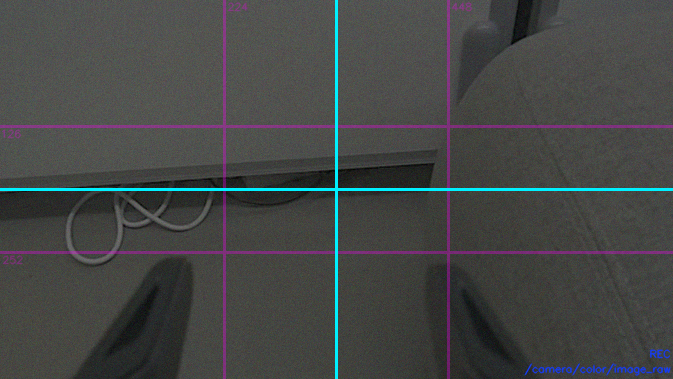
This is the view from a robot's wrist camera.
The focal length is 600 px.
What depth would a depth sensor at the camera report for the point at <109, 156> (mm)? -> about 735 millimetres
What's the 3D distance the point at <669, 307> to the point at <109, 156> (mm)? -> about 670 millimetres
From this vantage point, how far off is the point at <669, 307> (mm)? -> about 201 millimetres
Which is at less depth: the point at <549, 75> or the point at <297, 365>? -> the point at <549, 75>
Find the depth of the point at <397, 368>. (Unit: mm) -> about 586 millimetres
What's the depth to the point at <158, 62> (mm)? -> about 668 millimetres
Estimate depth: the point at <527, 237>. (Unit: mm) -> about 274 millimetres
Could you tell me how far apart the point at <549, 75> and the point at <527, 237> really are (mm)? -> about 118 millimetres
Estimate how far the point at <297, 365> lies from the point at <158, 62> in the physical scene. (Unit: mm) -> about 364 millimetres
